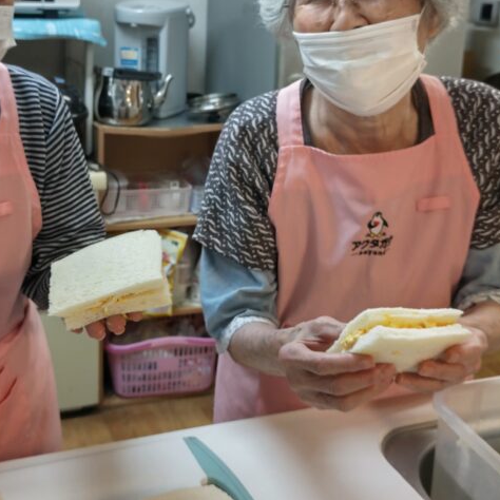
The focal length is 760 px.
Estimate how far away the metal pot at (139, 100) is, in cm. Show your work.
Opposite edges: (96, 95), (166, 95)
Physical size ≈ 23.8 cm
Size in pixels = 166 - 96 = 70 px
Depth = focal length * physical size / size in pixels = 760 * 23.8 / 70 = 258.4 cm
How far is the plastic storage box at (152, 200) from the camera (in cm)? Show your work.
Opposite edges: (104, 200), (191, 198)
Physical size ≈ 31.0 cm
Size in pixels = sqrt((191 - 104)^2 + (200 - 198)^2) = 87 px
Depth = focal length * physical size / size in pixels = 760 * 31.0 / 87 = 270.8 cm
